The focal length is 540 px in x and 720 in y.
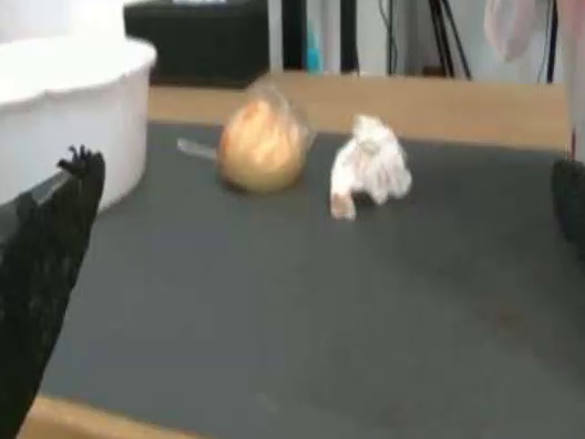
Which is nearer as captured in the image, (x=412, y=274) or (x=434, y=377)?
(x=434, y=377)

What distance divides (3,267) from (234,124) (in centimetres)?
41.3

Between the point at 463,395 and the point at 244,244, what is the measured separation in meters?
0.191

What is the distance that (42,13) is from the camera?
3.359 feet

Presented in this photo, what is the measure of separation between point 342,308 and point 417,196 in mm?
155

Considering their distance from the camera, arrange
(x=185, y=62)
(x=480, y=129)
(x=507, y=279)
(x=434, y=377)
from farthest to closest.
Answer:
(x=185, y=62), (x=480, y=129), (x=507, y=279), (x=434, y=377)

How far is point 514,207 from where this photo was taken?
0.467 meters

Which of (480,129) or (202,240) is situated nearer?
(202,240)

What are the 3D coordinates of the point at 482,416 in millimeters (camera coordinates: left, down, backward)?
(-101, 78, -292)

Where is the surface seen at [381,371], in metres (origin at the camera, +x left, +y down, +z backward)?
(-0.052, 0.066, -0.320)

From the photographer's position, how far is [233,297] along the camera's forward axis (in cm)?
37.6

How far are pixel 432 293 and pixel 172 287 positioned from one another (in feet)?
0.599

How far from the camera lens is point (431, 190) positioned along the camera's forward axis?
497 mm

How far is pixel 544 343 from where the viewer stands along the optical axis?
1.101 ft

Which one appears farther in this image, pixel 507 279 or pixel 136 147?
pixel 136 147

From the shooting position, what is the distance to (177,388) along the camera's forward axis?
1.021ft

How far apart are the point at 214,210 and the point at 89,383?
18.0cm

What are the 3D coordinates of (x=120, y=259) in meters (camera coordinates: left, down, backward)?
(0.133, 0.023, -0.414)

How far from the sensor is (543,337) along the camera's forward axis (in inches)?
13.35

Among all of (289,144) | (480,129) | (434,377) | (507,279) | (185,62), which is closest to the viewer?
(434,377)

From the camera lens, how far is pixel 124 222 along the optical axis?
455mm

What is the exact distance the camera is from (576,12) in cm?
26.6

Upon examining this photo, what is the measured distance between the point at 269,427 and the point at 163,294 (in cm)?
12.6
